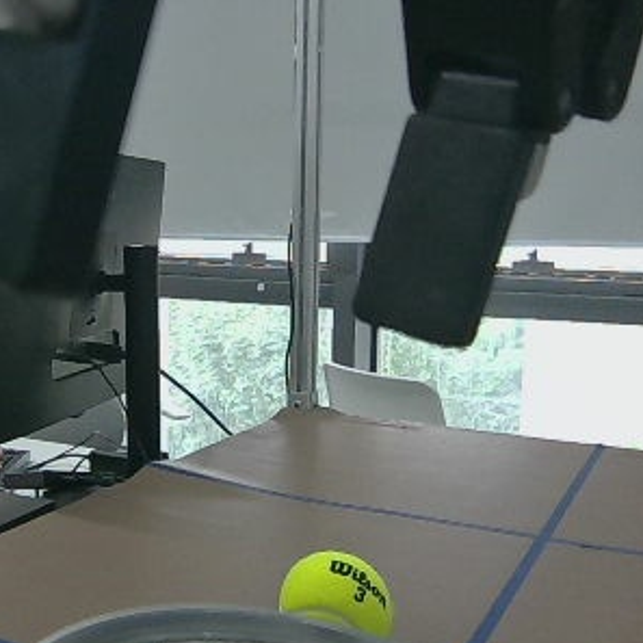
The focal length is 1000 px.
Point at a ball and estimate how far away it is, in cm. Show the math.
Position in the image: (330, 585)
Endpoints: (286, 574), (393, 602)
Span in pixels = √((393 - 286)² + (602 - 574)²) = 111 px
Physical span ≈ 6.6 cm
Distance from the camera = focal length × physical span / span in pixels = 1000 × 6.6 / 111 = 59.5 cm
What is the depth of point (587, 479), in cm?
105.0
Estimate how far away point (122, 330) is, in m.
1.296
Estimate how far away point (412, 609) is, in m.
0.699
